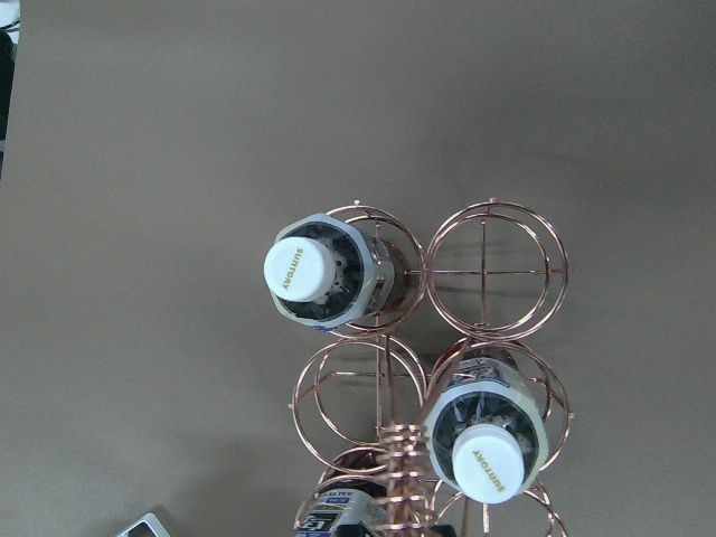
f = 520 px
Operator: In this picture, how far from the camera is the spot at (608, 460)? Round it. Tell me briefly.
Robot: Roughly 45 centimetres.
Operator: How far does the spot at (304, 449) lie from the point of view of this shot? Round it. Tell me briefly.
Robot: Roughly 46 centimetres.
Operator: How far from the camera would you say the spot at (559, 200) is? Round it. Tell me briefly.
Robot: Maybe 44 centimetres.
